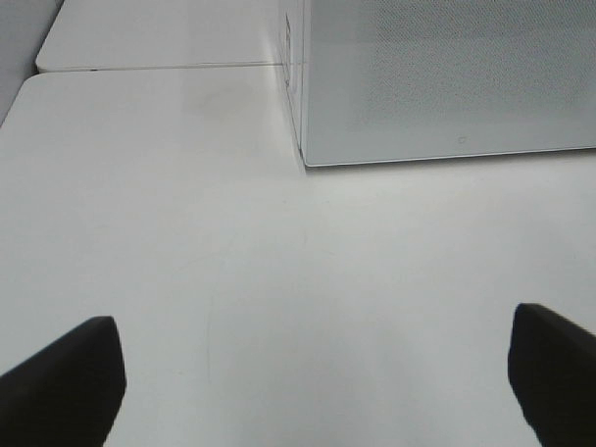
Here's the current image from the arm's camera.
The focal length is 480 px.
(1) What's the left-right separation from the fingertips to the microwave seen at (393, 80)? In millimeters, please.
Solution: 67 mm right, roughly.
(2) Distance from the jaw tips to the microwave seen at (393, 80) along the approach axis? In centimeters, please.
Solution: Still 28.3 cm.
